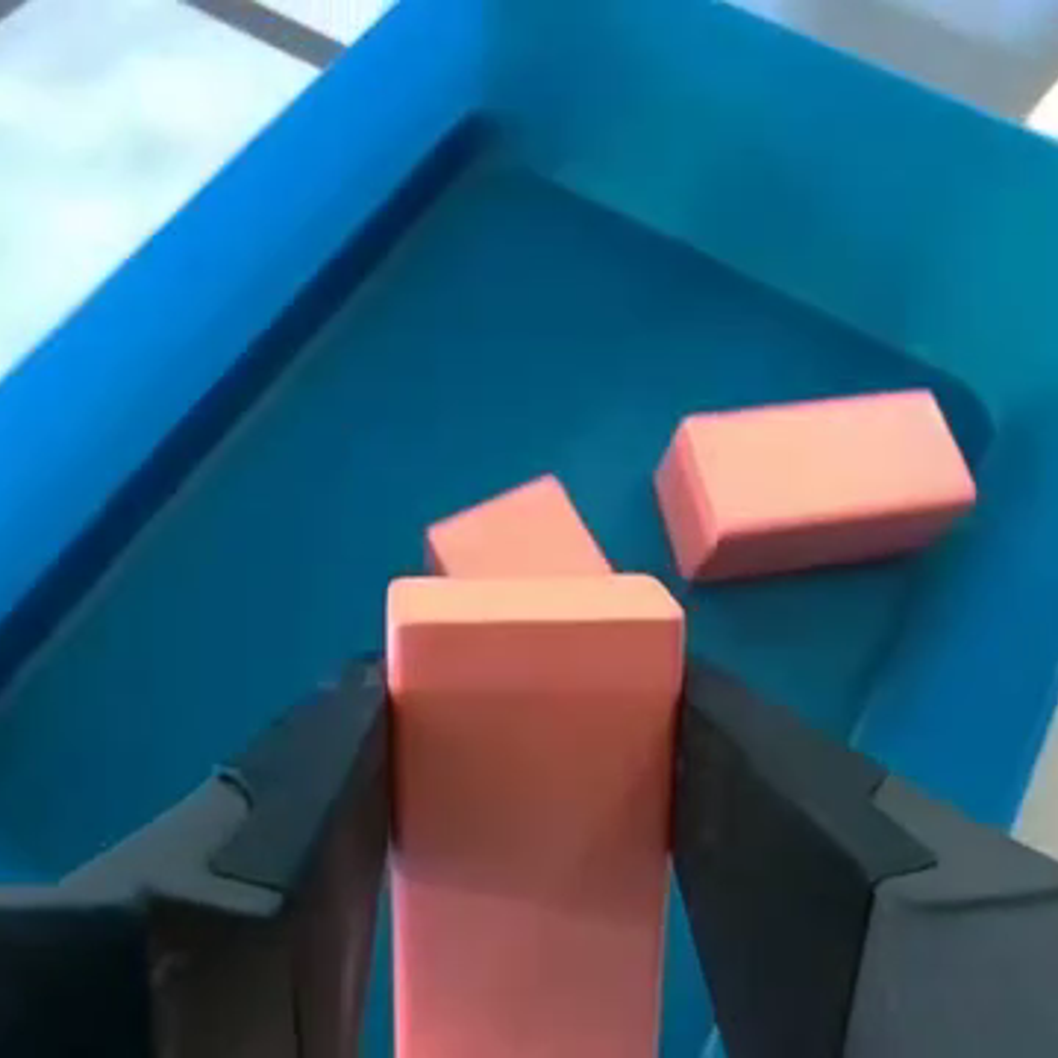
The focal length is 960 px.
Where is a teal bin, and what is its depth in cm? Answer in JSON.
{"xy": [601, 218], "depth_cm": 27.8}
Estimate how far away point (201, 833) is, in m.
0.066
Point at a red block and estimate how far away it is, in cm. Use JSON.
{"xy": [818, 483], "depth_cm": 20.8}
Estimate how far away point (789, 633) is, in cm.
22.3
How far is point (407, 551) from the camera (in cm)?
23.1
